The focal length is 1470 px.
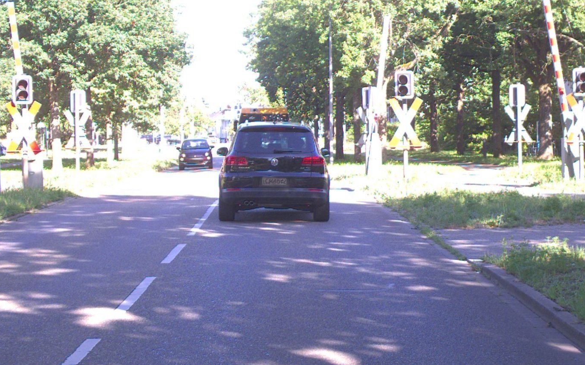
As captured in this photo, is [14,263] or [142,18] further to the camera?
[142,18]

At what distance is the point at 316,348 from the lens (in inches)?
410

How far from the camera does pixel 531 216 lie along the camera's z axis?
23.1m

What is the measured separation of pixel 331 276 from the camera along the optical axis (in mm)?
15429

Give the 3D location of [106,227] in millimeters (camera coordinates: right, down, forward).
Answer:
(-2980, 717, 23594)

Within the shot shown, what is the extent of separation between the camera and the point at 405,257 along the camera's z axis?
17750mm

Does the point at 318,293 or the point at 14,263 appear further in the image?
the point at 14,263

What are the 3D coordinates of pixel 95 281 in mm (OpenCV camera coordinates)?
(-2014, 1007, 15151)

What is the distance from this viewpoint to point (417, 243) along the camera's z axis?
19.9m

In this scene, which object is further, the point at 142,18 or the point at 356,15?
the point at 356,15

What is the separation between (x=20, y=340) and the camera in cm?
1097

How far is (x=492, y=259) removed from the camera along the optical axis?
16.9 m

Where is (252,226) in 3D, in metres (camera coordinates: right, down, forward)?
(-0.63, 0.68, 23.08)

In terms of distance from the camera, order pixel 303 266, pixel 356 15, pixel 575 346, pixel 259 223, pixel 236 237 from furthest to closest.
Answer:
pixel 356 15 → pixel 259 223 → pixel 236 237 → pixel 303 266 → pixel 575 346

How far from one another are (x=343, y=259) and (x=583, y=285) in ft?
15.3

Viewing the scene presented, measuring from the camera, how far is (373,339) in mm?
11018

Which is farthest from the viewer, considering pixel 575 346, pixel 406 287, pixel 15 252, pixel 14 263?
pixel 15 252

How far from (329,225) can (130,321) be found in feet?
37.6

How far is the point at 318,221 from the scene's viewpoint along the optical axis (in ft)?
79.5

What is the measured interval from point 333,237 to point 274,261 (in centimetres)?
386

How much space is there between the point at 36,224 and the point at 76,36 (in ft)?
93.6

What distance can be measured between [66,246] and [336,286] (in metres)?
6.62

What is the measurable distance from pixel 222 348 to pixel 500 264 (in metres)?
6.35
